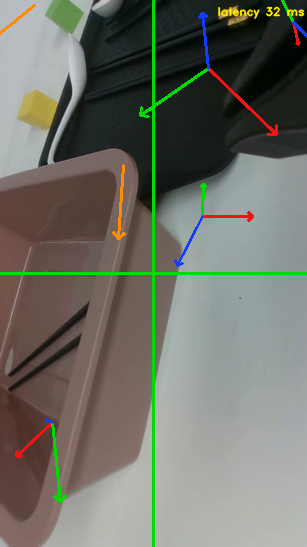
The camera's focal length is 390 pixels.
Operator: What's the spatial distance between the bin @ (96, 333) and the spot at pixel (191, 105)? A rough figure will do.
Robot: 9 inches.
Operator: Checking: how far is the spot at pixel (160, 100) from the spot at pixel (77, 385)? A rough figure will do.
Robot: 11 inches.
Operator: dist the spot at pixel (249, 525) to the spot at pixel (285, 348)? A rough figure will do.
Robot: 4 inches.
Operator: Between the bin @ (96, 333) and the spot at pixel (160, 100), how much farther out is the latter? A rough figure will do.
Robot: 6 inches.
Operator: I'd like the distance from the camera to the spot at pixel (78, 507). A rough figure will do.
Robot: 12 inches.
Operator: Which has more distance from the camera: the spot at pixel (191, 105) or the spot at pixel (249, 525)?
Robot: The spot at pixel (191, 105).
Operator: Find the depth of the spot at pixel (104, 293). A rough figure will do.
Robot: 8 inches.
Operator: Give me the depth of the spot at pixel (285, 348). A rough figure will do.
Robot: 9 inches.
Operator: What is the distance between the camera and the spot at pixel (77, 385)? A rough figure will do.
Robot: 8 inches.
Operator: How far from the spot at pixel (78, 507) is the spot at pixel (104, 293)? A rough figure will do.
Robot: 8 inches.
